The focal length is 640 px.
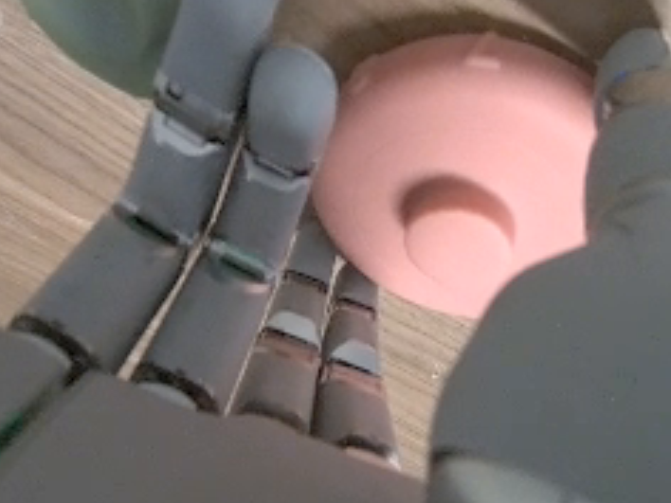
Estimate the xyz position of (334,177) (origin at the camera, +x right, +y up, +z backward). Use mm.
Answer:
(0, 16, -149)

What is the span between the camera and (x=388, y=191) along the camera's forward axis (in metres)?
0.146

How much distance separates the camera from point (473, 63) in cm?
13.0

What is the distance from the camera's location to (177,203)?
0.104m

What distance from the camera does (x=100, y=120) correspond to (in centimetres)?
19.9

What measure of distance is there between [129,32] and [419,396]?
0.186 m

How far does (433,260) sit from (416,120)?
0.030 metres

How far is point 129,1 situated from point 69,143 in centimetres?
9.6

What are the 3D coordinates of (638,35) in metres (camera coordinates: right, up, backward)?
(0.059, 0.039, -0.125)

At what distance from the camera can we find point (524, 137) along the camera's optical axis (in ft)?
0.426

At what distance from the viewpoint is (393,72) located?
0.446 ft

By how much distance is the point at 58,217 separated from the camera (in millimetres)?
247

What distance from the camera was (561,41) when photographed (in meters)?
0.132

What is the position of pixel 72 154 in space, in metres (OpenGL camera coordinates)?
(-0.090, 0.030, -0.216)

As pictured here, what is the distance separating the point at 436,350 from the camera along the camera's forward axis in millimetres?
239
